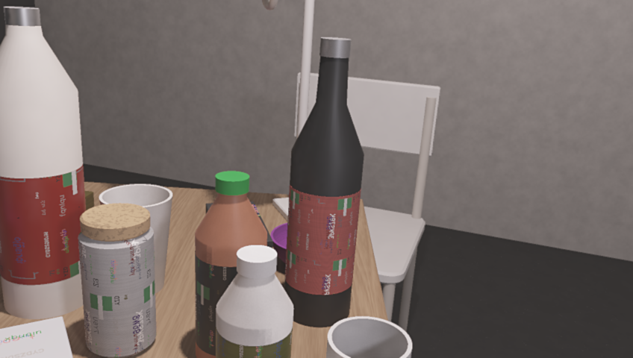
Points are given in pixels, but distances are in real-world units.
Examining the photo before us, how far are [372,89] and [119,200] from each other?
1059 mm

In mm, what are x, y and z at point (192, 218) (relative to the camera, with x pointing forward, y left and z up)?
(863, 193, -62)

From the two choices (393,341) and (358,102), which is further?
(358,102)

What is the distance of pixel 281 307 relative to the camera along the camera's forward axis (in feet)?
1.368

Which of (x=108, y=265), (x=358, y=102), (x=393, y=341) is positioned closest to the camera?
(x=393, y=341)

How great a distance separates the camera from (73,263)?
0.585 m

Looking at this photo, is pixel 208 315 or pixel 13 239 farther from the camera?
pixel 13 239

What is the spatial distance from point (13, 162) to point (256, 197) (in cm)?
48.7

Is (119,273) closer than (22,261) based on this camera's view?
Yes

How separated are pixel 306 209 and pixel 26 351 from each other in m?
0.272

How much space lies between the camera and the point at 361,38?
269.4 cm

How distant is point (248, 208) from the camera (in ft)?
1.625

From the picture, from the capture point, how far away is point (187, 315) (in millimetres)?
602

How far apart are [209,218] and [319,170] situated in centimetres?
11.9

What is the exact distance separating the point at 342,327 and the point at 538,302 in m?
1.922

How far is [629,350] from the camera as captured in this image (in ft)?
6.121

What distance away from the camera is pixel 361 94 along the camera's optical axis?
160.4 cm

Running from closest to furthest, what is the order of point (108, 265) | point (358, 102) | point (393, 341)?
point (393, 341) → point (108, 265) → point (358, 102)

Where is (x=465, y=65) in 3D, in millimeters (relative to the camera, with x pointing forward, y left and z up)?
(2573, -692, 529)

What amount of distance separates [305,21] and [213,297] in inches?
17.35

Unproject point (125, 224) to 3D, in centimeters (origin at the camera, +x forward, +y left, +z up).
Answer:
(48.8, 16.9, -4.0)

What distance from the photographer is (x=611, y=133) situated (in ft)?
8.044

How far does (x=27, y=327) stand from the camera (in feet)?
1.422
